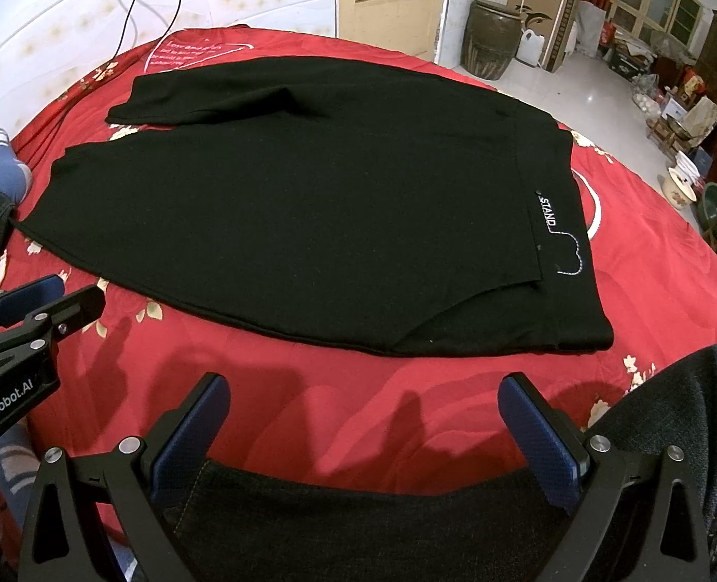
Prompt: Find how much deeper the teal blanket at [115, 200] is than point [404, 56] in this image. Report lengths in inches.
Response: This photo doesn't show any teal blanket.

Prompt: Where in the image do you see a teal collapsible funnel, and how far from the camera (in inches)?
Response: I can't tell, because I don't see any teal collapsible funnel.

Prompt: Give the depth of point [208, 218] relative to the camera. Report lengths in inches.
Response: 8.5 inches

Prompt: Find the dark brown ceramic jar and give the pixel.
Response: [491, 39]

